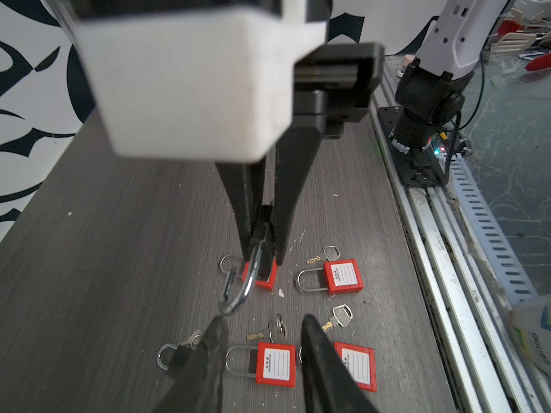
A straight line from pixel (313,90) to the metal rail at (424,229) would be 358 mm long.
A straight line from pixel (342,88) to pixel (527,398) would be 381 mm long.
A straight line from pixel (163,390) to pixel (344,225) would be 327 mm long.
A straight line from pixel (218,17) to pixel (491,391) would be 410 mm long.
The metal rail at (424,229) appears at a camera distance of 379 mm.
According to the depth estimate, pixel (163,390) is 285 mm from the camera.
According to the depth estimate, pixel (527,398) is 273 mm from the camera.
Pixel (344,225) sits 390 mm from the camera.
